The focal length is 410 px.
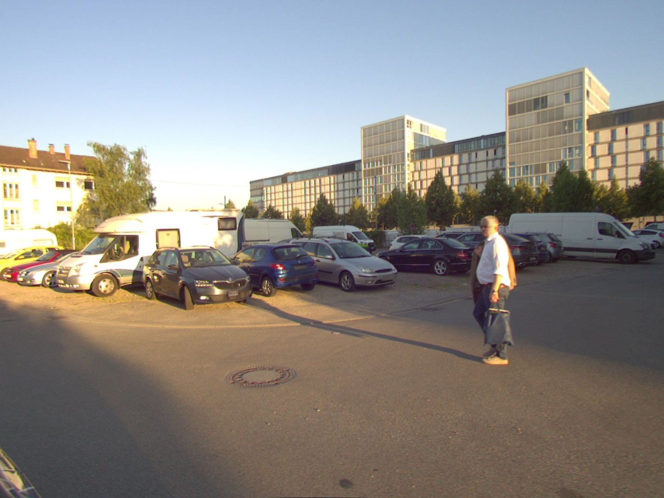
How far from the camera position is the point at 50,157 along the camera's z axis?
5031 cm

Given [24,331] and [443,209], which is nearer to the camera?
[24,331]

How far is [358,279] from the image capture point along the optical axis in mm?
11972

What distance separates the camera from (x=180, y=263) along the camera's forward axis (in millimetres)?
10310

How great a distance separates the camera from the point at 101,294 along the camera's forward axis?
12.4 metres

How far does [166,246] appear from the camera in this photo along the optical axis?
11.4 metres

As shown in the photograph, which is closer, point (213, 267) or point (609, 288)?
point (213, 267)

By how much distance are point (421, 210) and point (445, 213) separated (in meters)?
30.0

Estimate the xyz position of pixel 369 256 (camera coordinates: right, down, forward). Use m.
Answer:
(1.14, 0.23, 12.87)

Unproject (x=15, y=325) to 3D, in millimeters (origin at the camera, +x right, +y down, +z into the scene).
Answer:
(-6324, 1496, 8094)

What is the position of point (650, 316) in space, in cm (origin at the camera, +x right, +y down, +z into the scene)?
(572, 117, 761)

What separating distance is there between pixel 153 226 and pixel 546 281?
13082mm

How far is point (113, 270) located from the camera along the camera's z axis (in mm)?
12660

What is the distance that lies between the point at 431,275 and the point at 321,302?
629 cm

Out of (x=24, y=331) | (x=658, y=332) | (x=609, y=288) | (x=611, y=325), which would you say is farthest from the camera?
(x=609, y=288)

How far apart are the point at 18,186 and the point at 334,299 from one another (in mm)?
50193

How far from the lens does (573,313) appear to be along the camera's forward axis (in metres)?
8.15

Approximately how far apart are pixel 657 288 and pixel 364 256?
809 cm

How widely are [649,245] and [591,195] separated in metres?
18.1

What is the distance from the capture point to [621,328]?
21.9 feet

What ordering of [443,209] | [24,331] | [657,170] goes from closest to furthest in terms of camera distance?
1. [24,331]
2. [657,170]
3. [443,209]

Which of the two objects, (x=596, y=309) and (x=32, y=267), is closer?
(x=596, y=309)

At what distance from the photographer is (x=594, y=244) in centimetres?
2166
